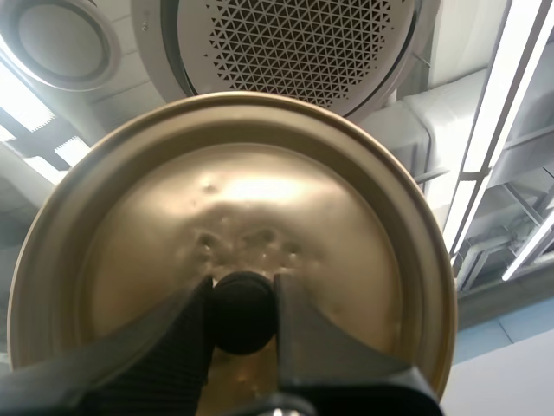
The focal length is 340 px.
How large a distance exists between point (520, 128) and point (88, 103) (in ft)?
7.225

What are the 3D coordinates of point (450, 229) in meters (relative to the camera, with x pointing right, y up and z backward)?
(1.192, -0.158, -2.388)

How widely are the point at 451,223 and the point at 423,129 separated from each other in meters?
0.897

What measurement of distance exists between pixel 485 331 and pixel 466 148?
381.4cm

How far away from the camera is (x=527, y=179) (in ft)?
9.480

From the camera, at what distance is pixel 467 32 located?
1628 millimetres

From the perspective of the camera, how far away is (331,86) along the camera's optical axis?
1.094 meters

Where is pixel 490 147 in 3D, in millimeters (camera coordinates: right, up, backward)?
(1029, 295, -1657)

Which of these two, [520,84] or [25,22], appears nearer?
[25,22]

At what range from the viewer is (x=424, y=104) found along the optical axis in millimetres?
1822

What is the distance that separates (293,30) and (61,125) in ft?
2.360

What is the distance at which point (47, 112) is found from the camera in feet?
3.054

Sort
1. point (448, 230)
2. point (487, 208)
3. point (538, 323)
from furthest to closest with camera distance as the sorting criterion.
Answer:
1. point (538, 323)
2. point (487, 208)
3. point (448, 230)

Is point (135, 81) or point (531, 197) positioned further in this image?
point (531, 197)

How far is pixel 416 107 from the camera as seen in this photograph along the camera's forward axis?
1819 millimetres

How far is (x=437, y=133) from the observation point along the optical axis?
1.701 metres

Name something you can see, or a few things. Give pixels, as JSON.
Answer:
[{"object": "lid", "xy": [260, 199]}]

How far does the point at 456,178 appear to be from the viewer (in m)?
2.001
